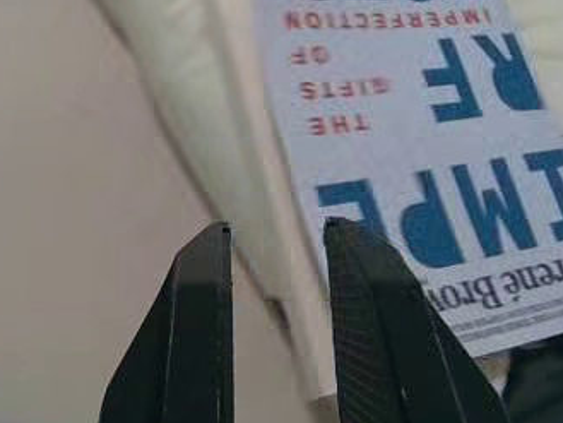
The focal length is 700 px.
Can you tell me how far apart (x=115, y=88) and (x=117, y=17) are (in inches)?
1.52

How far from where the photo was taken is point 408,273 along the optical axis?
3.67 inches

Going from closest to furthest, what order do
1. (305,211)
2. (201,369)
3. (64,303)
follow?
(201,369)
(305,211)
(64,303)

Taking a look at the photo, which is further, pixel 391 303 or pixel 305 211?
pixel 305 211

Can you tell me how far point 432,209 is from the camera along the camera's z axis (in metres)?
0.281

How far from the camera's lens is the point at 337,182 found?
27.1 centimetres

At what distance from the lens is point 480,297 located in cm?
27.7

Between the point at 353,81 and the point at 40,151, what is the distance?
6.89 inches

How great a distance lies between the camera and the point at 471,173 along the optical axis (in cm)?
29.4

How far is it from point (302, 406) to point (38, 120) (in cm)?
20.1

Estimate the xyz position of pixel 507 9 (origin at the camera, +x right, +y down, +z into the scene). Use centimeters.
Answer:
(10.7, -9.6, 33.6)

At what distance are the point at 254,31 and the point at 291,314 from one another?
0.114 meters

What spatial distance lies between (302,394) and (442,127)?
0.134m

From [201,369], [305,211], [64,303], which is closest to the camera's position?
[201,369]

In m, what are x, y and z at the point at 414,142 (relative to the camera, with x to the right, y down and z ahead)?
(0.054, -0.028, 0.290)

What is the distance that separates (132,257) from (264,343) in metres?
0.077

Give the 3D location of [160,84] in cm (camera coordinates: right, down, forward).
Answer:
(-5.9, -6.2, 33.3)

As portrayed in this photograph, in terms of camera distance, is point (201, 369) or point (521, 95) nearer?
point (201, 369)

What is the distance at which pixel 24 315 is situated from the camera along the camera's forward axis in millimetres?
329

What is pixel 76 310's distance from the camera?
0.332 m

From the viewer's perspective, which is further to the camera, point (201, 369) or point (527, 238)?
point (527, 238)

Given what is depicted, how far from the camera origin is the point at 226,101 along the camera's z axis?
1.007 feet

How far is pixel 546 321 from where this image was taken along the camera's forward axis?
0.283 m
